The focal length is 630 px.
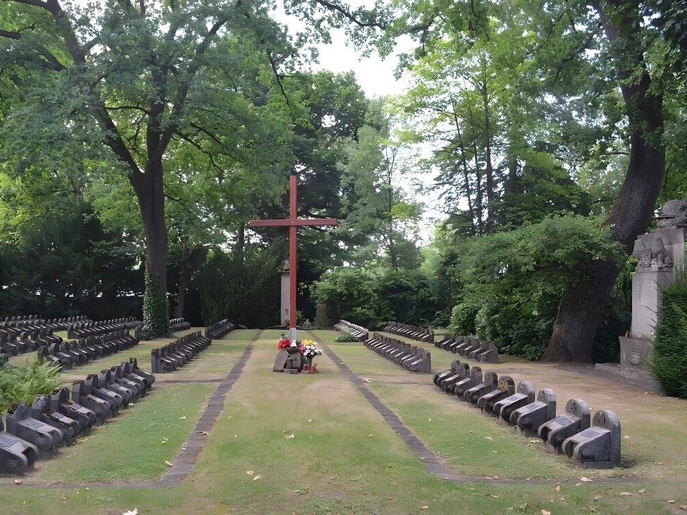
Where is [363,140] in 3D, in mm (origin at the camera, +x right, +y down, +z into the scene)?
(1190, -7206, 39114)

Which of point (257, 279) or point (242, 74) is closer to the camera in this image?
point (242, 74)

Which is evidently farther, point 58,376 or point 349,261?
point 349,261

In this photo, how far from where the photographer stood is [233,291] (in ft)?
118

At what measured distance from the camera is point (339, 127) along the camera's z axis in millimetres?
46184

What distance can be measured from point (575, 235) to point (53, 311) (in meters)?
29.5

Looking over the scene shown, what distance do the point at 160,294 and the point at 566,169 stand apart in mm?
20204

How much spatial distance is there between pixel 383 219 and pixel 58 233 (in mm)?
19379

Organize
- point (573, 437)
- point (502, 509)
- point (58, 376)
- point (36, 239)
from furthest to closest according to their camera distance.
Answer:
point (36, 239) > point (58, 376) > point (573, 437) > point (502, 509)

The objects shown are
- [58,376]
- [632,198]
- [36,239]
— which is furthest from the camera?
[36,239]

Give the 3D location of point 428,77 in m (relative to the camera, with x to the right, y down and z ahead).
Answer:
(3.83, -8.16, 28.89)

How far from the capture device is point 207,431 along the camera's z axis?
8.11m

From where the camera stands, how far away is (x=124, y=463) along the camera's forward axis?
21.4 ft

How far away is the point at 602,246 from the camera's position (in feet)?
51.5

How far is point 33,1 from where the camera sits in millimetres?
21328

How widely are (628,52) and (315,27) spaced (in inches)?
378

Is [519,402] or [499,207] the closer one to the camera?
[519,402]

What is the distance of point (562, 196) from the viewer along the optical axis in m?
28.6

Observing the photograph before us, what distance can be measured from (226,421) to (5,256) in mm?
32601

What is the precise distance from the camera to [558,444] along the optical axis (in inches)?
285

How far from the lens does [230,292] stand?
118 feet

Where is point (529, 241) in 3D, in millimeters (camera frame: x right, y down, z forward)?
(4565, -397, 15820)

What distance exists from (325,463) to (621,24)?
528 centimetres
